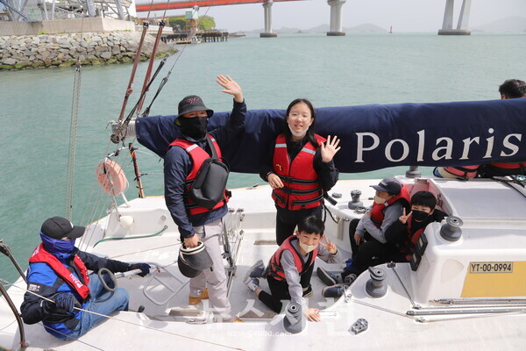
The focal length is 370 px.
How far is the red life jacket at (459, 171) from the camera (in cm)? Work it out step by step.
Edge pixels: (442, 170), (478, 168)
Physical size ≈ 30.3 cm
Apparent size = sqrt((478 - 442)^2 + (170 - 168)^2) = 36 px
Depth = focal length * physical size / apparent size = 370 * 30.3 / 36 = 311.4 cm
